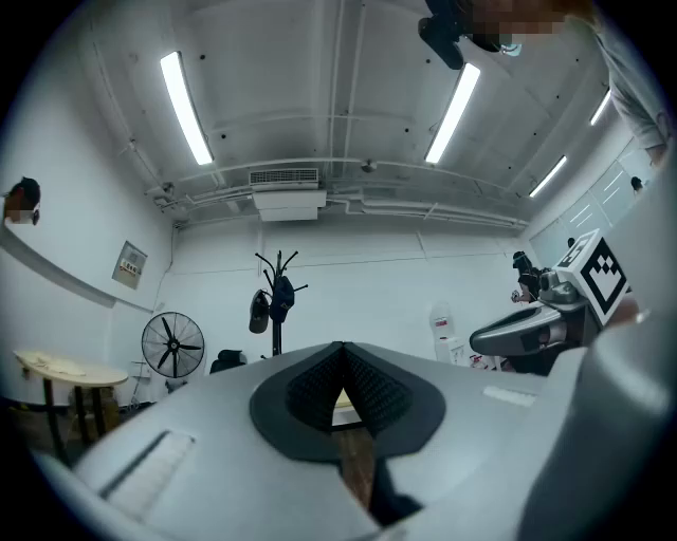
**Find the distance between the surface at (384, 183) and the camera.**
223 centimetres

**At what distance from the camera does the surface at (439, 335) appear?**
180 centimetres

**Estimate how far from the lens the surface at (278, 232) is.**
232 centimetres

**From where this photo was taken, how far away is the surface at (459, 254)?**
255 centimetres

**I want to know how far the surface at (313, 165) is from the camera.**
197 centimetres

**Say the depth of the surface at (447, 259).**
247 centimetres

